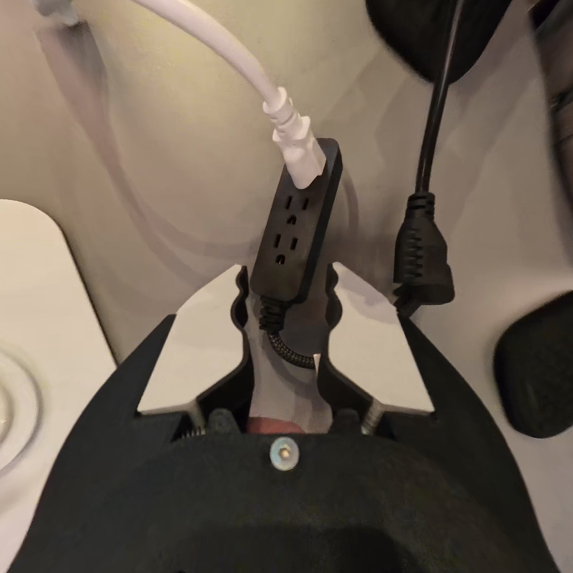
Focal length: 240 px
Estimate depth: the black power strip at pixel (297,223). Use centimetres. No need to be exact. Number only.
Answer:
16
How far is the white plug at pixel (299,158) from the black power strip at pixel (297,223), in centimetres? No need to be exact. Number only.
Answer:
4
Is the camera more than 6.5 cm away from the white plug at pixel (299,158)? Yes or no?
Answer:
Yes
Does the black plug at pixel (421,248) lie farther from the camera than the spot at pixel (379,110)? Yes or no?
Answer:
No
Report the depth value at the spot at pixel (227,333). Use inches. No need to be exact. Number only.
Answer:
3
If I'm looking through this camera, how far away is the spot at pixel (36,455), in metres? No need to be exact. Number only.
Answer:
0.15
